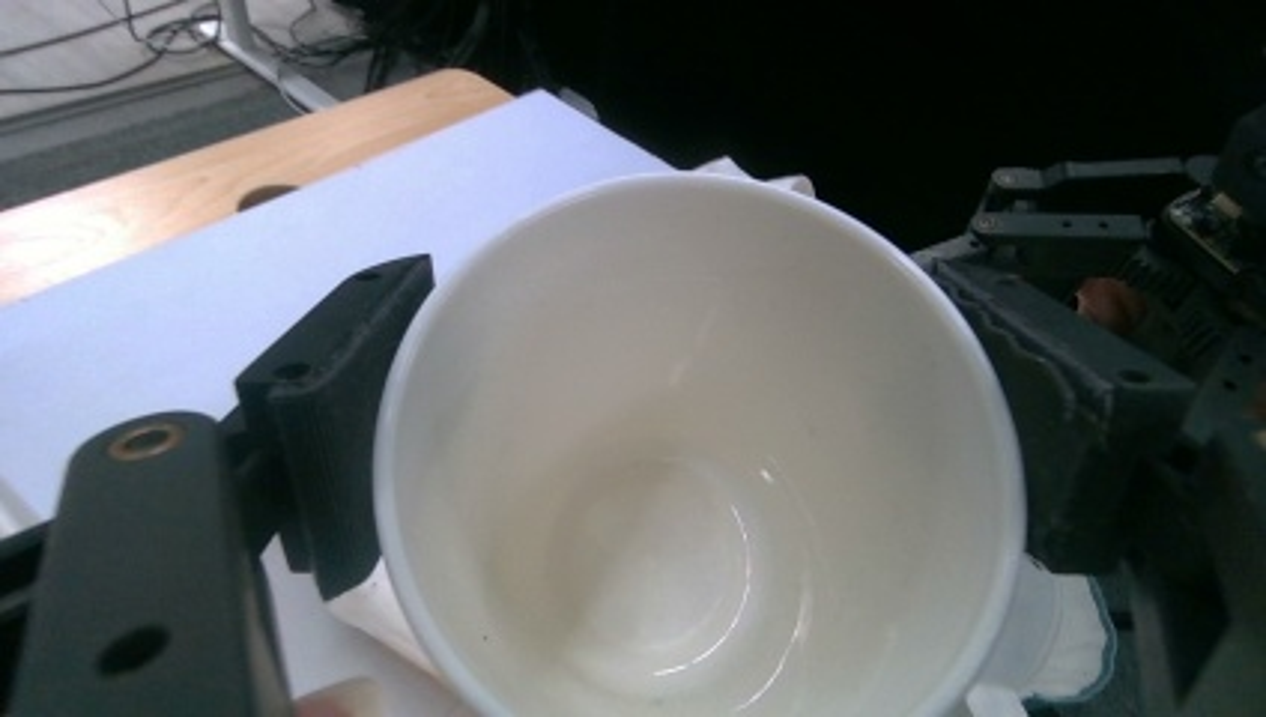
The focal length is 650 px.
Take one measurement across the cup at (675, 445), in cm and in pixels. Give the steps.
Actual size ≈ 7.8 cm
Opposite edges: (377, 445), (1016, 445)
Size in the image = 1016 - 377 = 639 px
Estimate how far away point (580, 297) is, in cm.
10.3
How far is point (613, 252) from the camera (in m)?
0.101
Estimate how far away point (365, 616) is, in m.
0.236
